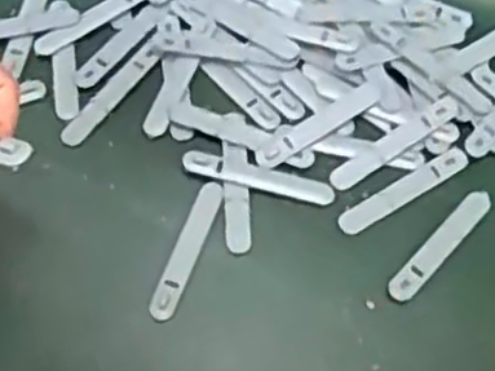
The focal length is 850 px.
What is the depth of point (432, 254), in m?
0.513
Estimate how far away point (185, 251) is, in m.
0.507
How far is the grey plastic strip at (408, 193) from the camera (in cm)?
53.1
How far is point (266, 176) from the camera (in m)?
0.525
